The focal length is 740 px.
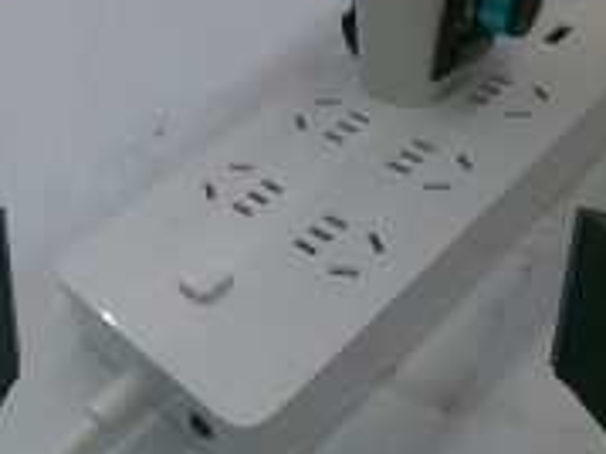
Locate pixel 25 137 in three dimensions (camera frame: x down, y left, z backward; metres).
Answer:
(-0.039, 0.120, -0.307)

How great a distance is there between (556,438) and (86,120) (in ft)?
0.73

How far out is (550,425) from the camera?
0.647 feet

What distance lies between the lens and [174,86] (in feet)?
1.06

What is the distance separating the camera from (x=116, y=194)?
275 millimetres

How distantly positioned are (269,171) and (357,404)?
0.08 m

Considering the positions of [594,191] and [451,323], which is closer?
[451,323]

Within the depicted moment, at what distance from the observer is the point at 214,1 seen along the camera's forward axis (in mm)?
376

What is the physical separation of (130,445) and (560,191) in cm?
16.0

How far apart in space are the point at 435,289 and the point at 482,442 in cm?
4.2

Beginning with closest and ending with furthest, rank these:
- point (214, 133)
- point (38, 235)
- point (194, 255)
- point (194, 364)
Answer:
1. point (194, 364)
2. point (194, 255)
3. point (38, 235)
4. point (214, 133)

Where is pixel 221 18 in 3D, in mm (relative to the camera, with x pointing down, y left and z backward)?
(-102, 41, -362)

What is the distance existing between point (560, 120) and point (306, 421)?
0.411 ft

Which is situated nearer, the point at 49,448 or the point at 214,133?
the point at 49,448

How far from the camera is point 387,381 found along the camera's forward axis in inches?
8.24

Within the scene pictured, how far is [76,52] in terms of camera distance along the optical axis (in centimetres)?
35.4

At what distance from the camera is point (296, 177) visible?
0.750ft

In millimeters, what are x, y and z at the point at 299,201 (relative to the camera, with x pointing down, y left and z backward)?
(-7, 2, -221)

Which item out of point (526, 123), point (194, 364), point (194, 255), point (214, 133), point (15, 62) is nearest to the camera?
point (194, 364)

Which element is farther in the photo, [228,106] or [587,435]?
[228,106]

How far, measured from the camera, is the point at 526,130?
0.776 ft

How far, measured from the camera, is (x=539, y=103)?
245 mm

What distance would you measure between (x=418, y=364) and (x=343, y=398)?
2.9 centimetres
